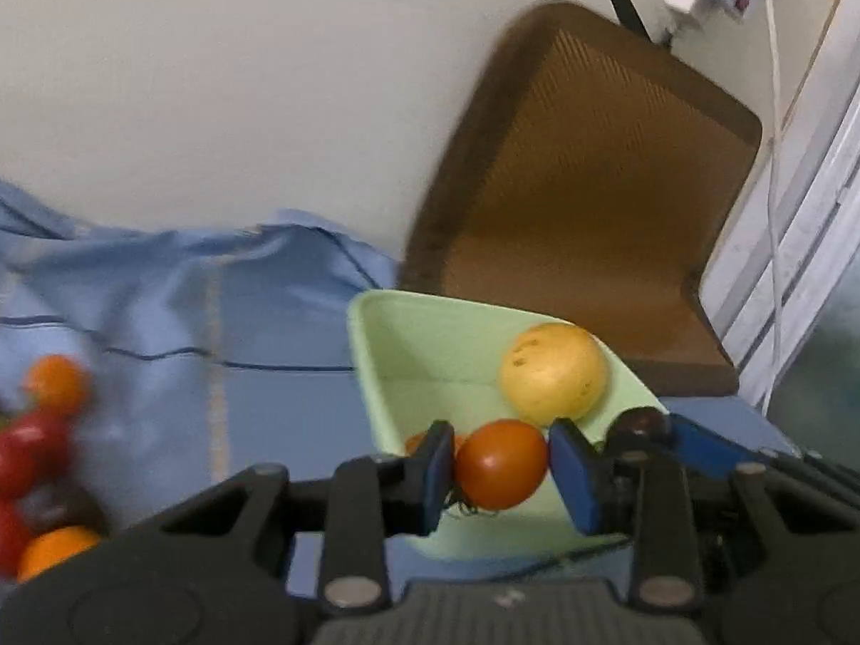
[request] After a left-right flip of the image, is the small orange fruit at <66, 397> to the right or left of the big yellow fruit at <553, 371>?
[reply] right
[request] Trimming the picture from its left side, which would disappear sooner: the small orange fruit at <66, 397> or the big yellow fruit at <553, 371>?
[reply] the small orange fruit
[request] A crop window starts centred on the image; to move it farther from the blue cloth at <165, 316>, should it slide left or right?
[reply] right
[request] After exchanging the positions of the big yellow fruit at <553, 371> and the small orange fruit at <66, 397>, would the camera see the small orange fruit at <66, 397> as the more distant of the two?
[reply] yes
